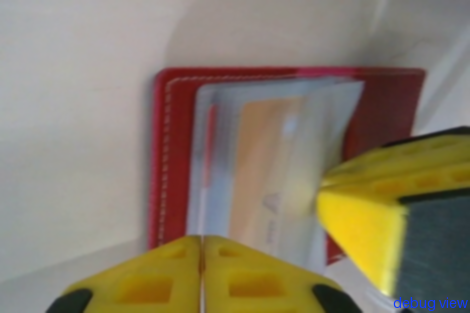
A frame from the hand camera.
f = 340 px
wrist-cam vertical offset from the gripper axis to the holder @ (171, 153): Up: 2.2 centimeters.
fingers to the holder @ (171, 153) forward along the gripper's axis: 1.6 centimeters.
